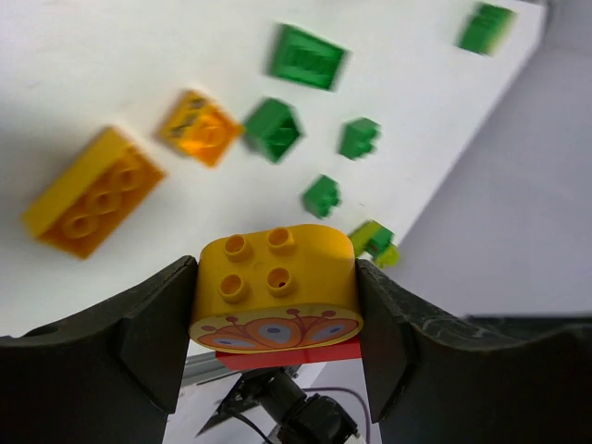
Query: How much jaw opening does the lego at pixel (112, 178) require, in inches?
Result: 1.4 inches
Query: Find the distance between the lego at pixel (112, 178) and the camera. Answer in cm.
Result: 17.7 centimetres
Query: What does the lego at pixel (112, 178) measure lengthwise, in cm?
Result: 6.2 centimetres
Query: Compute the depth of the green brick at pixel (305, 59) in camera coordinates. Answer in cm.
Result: 24.6 centimetres
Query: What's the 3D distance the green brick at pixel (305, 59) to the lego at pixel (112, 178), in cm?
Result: 15.0 centimetres
